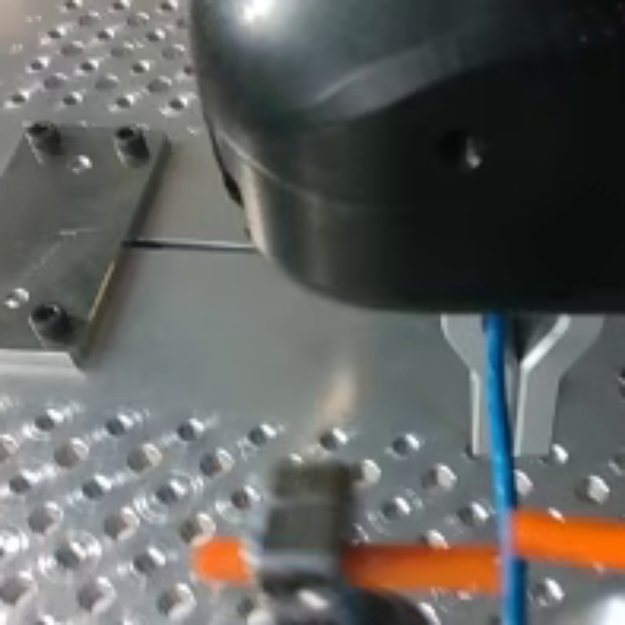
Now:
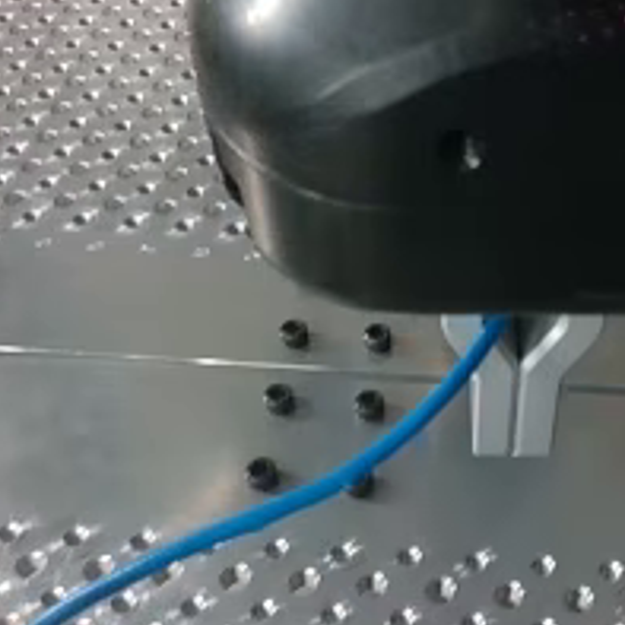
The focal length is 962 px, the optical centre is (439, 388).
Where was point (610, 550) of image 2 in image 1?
out of view
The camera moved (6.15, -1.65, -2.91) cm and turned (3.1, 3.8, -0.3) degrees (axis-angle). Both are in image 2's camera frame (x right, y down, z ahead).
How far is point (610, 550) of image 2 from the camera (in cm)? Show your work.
Same point in image 1: out of view, so can't triangulate
Depth ≈ 29.0 cm
